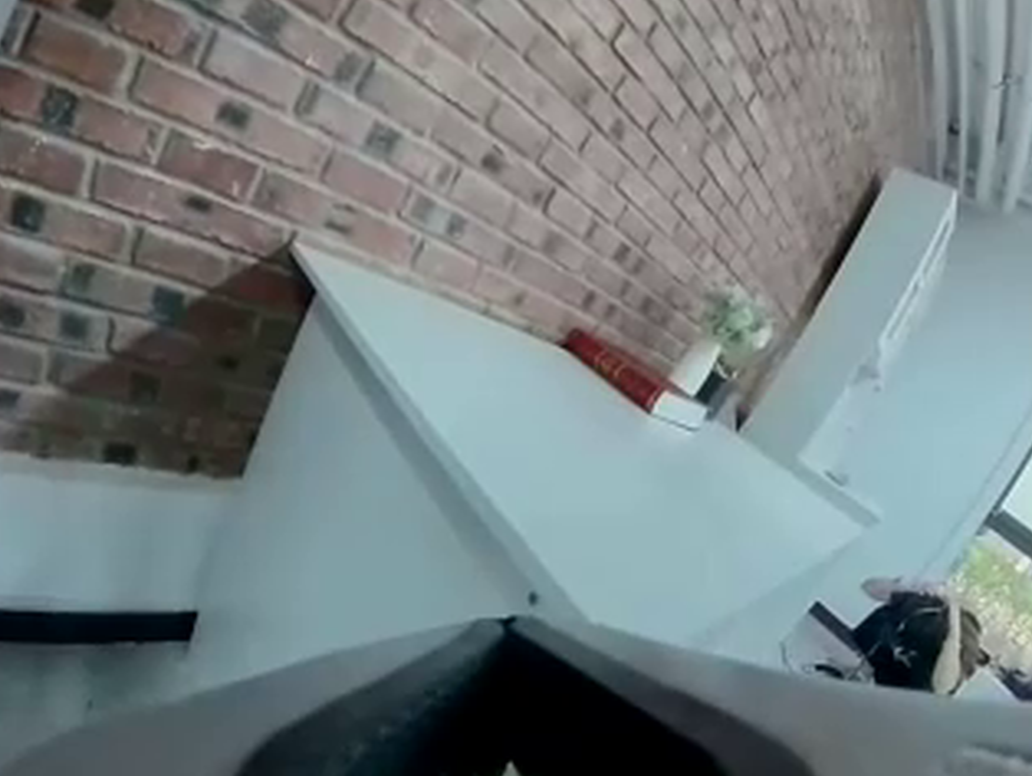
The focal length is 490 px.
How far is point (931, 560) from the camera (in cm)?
202.3
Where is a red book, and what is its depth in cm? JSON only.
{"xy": [642, 383], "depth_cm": 84.4}
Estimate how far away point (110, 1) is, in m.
0.352
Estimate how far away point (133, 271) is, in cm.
50.7
